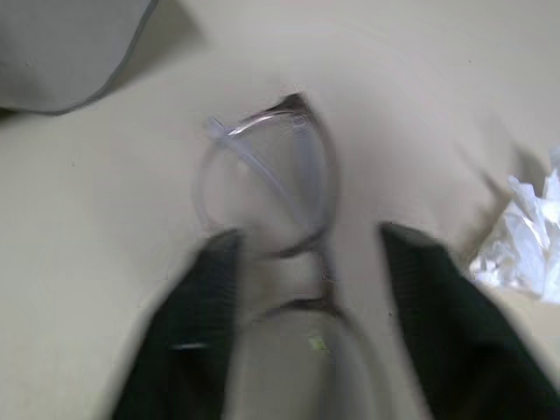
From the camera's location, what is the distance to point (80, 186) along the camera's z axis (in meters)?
0.113

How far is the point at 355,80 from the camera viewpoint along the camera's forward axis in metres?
0.154

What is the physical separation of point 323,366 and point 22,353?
0.277 feet

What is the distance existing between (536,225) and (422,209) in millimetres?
44

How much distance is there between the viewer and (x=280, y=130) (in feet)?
0.447

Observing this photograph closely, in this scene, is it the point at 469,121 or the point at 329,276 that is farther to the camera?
the point at 469,121

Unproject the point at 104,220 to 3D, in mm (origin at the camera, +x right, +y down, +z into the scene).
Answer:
(-55, 3, 111)

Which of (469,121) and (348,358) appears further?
(469,121)

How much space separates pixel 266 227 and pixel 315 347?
0.140ft

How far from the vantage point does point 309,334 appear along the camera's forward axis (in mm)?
106

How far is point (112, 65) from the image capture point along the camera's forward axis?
130 millimetres

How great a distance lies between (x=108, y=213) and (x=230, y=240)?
0.141 ft

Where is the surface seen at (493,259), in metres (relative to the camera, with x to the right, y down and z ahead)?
(0.085, 0.020, 0.134)

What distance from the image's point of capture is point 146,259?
0.355 ft

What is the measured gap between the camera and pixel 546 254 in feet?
0.445

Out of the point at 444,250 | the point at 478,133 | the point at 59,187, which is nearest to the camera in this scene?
the point at 444,250

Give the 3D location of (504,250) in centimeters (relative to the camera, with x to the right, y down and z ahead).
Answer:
(9.0, 1.6, 13.4)

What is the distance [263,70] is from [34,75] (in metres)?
0.085

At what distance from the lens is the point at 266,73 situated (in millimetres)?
144

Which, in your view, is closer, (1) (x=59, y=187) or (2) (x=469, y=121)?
(1) (x=59, y=187)

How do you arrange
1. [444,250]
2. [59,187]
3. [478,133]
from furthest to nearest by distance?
[478,133]
[59,187]
[444,250]

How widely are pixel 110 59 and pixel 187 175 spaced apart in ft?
0.181

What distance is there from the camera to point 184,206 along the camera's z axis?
118 mm
